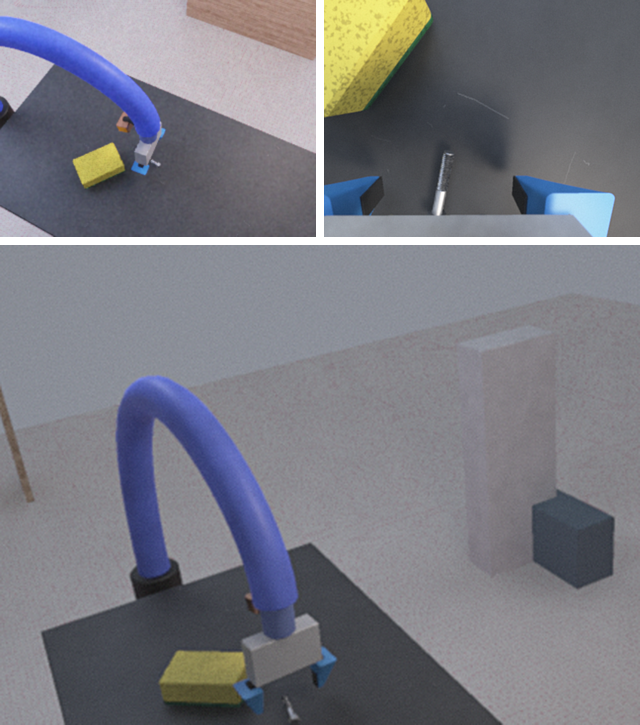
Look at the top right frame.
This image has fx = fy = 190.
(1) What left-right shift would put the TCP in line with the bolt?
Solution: Probably 4mm to the left.
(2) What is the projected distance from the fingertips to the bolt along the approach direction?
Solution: Around 8mm to go.
